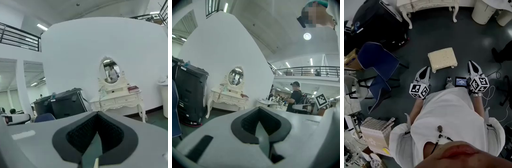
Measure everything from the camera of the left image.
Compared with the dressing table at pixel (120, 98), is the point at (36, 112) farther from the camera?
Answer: yes
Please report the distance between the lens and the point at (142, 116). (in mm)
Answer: 1022 millimeters
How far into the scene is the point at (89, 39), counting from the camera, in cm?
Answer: 175.4 centimeters
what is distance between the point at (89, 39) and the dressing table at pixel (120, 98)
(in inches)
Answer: 66.7 inches
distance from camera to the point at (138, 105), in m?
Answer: 1.370 meters
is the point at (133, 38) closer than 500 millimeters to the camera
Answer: no
